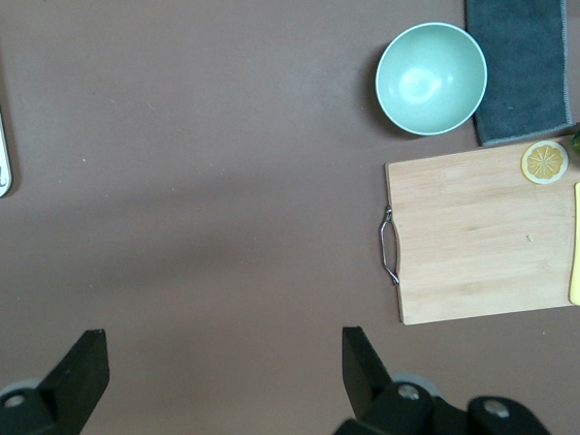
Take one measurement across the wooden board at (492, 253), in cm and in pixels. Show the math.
Actual size: about 23.4 cm
Edge pixels: (480, 149), (499, 312)
Size in pixels = sqrt((499 - 480)^2 + (312 - 149)^2) = 164 px
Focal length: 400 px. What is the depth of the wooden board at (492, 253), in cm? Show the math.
Depth = focal length * actual size / size in pixels = 400 * 23.4 / 164 = 57.1 cm
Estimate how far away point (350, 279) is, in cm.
57.5
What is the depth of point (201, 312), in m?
0.593
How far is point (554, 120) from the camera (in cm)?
52.9
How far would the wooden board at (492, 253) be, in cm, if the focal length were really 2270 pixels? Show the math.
Depth = focal length * actual size / size in pixels = 2270 * 23.4 / 164 = 323.9 cm
